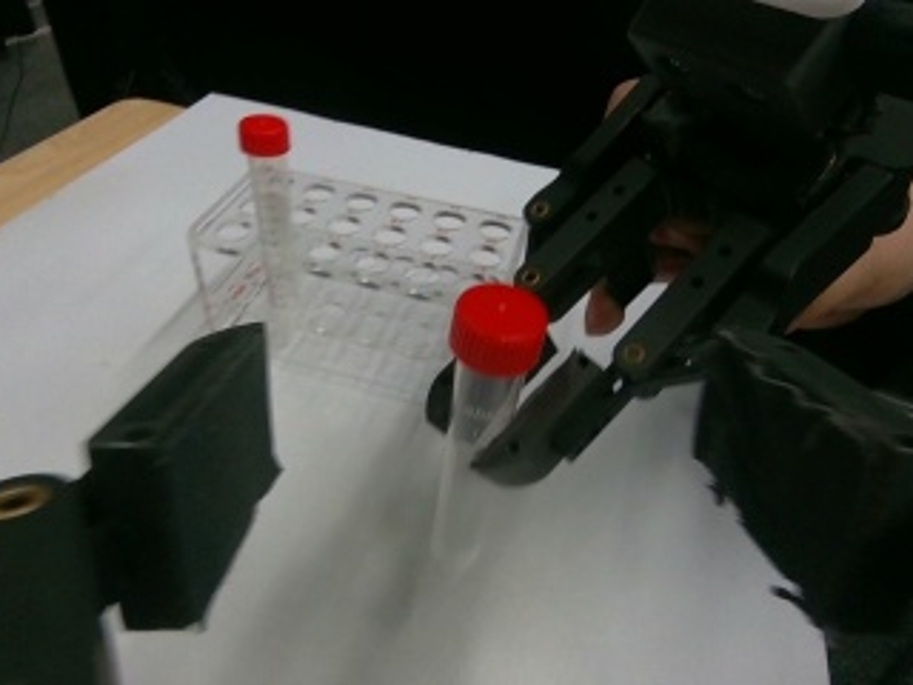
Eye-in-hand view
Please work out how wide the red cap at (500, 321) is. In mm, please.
Somewhere near 21 mm.
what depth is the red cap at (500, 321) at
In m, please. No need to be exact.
Approximately 0.14 m.
